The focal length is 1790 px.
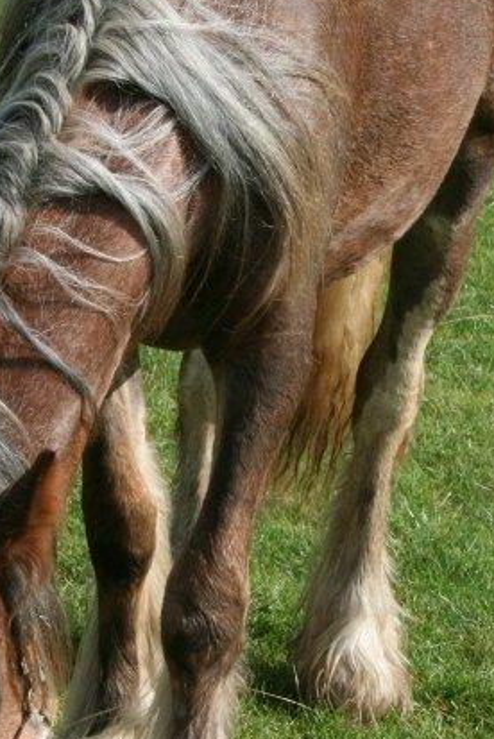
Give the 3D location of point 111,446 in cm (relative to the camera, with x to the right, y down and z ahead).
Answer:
(-29, 16, 381)

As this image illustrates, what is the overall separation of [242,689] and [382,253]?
1.14 m

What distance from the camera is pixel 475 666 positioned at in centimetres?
470

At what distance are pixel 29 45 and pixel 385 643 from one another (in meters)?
1.91

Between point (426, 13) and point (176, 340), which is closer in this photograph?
point (176, 340)

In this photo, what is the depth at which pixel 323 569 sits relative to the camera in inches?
183

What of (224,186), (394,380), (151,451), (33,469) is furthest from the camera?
(394,380)

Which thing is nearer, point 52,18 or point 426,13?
point 52,18

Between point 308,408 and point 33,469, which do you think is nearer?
point 33,469

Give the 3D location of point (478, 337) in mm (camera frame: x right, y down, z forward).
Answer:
(903, -124, 6988)

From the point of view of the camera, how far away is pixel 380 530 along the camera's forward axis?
4.69 meters

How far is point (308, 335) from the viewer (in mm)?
3503

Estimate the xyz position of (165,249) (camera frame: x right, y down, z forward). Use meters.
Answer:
(-0.14, -0.20, 3.09)

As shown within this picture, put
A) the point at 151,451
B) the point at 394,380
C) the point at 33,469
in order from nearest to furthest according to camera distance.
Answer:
the point at 33,469, the point at 151,451, the point at 394,380

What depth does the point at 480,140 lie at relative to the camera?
487 cm

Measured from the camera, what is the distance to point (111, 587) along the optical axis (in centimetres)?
396

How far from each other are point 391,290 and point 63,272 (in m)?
1.99

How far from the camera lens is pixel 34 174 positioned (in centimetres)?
299

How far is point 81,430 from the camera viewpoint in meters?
2.97

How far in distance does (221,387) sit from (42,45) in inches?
29.9

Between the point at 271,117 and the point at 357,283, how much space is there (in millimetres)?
1425

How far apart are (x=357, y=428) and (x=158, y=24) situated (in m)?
1.87

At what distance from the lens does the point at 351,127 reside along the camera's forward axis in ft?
12.5
